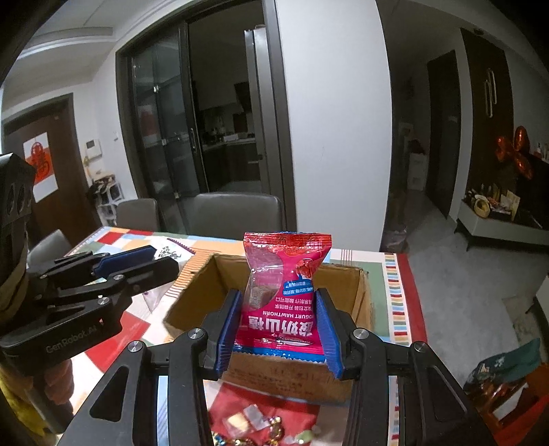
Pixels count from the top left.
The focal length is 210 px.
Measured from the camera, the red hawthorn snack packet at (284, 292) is one hundred eleven millimetres away.
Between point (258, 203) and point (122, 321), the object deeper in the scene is point (258, 203).
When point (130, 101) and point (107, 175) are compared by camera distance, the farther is point (107, 175).
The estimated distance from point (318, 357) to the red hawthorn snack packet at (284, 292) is forty-two millimetres.
